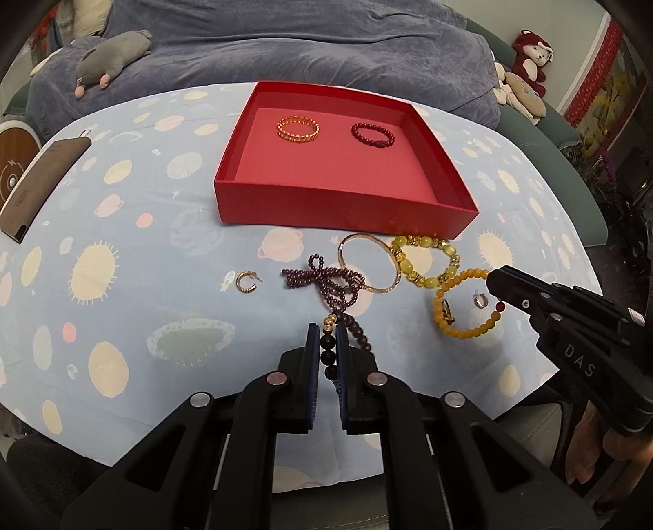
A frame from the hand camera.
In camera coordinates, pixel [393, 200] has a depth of 198 millimeters.
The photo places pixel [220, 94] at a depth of 341 millimeters.
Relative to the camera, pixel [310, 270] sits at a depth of 206 millimeters.
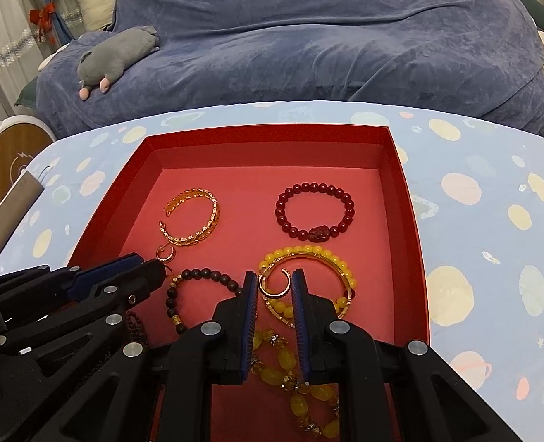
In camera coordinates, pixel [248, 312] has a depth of 90 millimeters.
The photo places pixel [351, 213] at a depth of 199 millimeters.
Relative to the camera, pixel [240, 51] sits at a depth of 676 millimeters.
